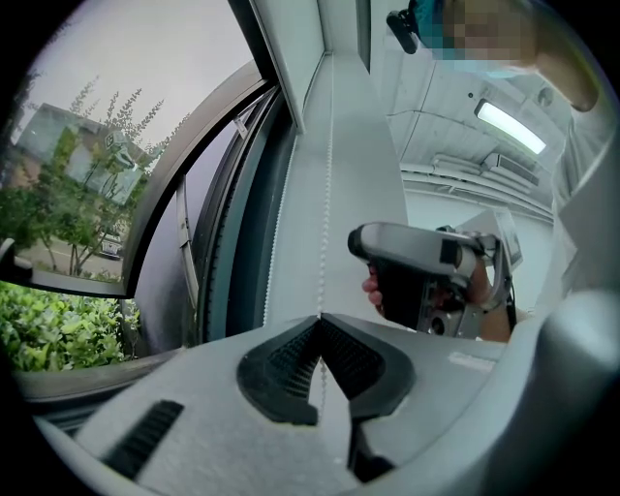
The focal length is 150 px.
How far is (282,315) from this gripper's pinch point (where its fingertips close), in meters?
0.138

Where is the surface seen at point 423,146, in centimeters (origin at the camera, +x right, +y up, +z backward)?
(134.6, 121.8, -131.3)

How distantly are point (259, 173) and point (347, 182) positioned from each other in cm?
16.5

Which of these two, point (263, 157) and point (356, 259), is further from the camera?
point (263, 157)

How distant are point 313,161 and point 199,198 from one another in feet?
0.853

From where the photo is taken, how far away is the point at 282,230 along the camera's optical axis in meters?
0.254

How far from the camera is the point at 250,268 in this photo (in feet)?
0.689

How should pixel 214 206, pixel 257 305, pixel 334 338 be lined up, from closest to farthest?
pixel 334 338 → pixel 257 305 → pixel 214 206

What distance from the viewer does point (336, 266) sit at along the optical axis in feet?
0.731

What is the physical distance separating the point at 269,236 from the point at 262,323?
13.6 centimetres

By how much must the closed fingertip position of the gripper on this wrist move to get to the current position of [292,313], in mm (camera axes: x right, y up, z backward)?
(-41, -53, -110)

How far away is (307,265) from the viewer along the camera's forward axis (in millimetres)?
233

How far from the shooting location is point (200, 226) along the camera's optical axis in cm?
24.5

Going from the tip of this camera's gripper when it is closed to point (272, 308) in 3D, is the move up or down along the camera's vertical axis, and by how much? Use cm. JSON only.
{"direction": "down", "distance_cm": 4.9}

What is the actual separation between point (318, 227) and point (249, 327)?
19.2cm

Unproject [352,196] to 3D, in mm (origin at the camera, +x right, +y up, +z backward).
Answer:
(69, 89, -244)

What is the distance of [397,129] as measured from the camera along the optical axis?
47.91 inches

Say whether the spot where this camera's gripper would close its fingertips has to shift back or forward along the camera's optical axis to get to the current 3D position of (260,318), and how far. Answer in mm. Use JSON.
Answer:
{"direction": "forward", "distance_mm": 91}

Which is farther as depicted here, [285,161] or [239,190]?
[285,161]

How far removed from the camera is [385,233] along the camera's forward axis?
0.101m

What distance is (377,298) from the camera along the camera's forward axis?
14.0 centimetres

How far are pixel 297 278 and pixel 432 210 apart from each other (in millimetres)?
2227

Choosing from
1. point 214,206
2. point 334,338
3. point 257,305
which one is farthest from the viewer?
point 214,206

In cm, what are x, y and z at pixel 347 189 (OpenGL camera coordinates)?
(6.2, 10.3, -24.9)

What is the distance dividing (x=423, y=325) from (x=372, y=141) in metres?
0.342

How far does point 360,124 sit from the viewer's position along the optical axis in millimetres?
282

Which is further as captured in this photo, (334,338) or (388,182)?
(388,182)
